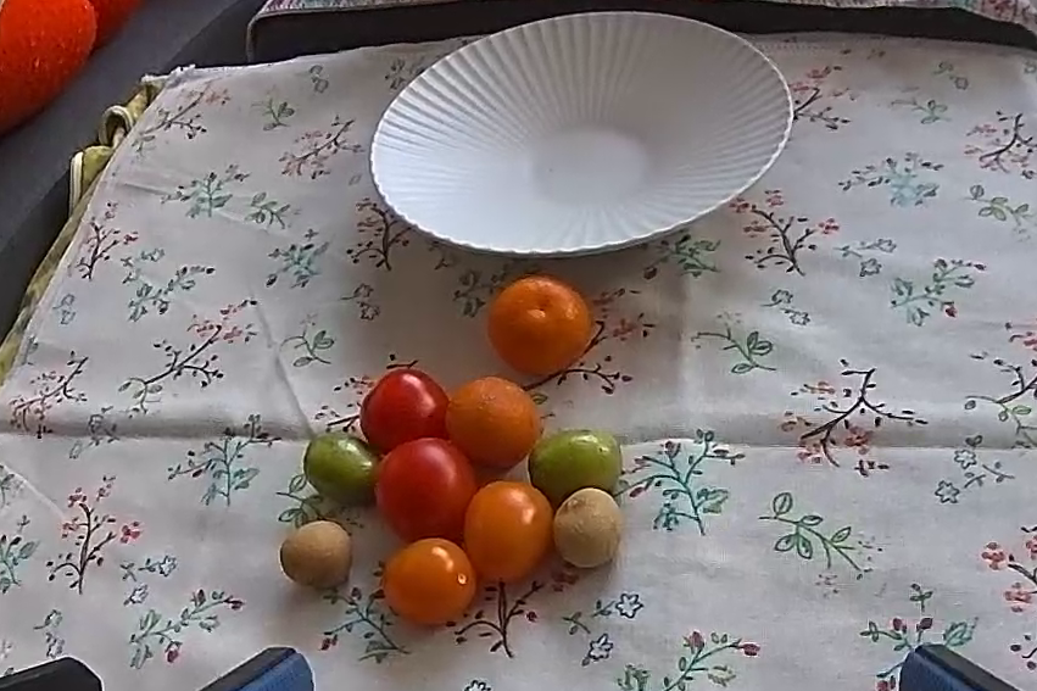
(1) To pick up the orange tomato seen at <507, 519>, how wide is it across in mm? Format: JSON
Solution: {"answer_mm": 31}
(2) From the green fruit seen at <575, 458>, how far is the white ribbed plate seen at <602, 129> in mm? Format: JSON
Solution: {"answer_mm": 229}
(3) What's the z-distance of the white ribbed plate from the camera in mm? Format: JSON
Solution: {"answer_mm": 478}
